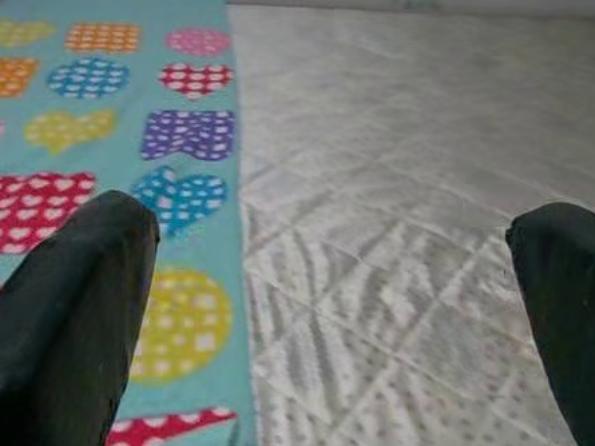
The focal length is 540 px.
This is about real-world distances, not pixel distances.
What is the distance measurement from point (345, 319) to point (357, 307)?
2.1cm

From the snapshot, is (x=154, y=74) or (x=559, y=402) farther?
(x=154, y=74)

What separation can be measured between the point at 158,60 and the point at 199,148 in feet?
0.960

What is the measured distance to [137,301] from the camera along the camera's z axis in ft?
0.298

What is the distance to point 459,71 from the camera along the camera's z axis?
1.065 metres

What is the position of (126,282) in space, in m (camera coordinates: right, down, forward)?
(-0.026, 0.009, 0.083)

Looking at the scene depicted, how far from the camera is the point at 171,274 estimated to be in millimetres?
572

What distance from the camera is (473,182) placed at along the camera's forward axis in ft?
2.522

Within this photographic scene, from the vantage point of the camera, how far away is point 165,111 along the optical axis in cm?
82.2

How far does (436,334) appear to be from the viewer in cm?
55.8

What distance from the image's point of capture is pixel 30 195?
64.4cm

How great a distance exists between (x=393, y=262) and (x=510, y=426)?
8.34 inches

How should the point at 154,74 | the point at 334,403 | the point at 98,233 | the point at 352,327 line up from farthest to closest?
the point at 154,74, the point at 352,327, the point at 334,403, the point at 98,233

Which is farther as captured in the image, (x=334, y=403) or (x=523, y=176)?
(x=523, y=176)

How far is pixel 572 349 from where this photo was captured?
0.084 m

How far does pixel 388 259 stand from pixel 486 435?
219 millimetres

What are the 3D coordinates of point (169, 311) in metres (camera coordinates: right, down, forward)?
(-0.127, 0.088, 0.536)

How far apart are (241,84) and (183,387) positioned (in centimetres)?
59.4

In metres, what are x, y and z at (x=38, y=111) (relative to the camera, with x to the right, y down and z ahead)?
(-0.384, -0.165, 0.782)

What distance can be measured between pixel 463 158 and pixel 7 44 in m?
0.803

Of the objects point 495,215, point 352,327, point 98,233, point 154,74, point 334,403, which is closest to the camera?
point 98,233

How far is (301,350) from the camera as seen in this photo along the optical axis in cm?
52.6

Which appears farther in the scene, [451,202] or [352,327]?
[451,202]
